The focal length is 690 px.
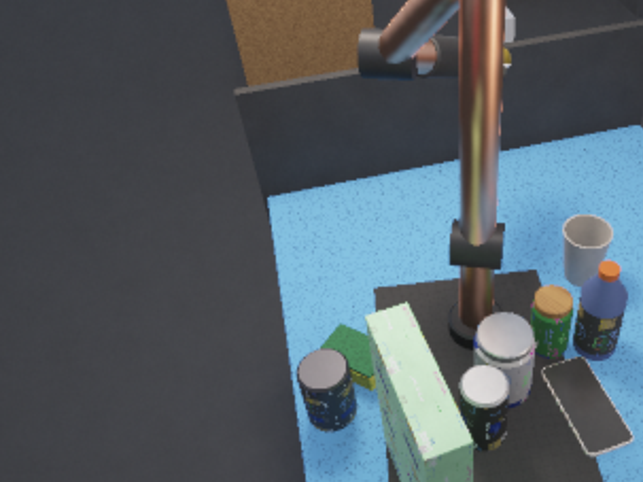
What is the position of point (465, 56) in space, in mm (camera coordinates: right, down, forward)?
(166, -212, 765)

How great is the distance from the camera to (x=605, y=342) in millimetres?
995

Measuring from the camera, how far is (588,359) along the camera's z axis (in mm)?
1032

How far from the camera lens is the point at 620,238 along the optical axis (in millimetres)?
1197

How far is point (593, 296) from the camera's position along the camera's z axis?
950mm

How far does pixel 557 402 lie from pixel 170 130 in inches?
85.06

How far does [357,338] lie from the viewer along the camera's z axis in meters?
1.084

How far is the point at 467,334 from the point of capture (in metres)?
1.062

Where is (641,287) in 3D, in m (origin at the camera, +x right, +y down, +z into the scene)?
(0.548, 0.081, 1.112)

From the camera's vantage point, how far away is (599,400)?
38.29 inches

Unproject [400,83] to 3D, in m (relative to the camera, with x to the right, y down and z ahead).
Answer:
(0.152, -0.299, 1.290)

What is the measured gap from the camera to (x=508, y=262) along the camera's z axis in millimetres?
1200

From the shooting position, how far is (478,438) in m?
0.934
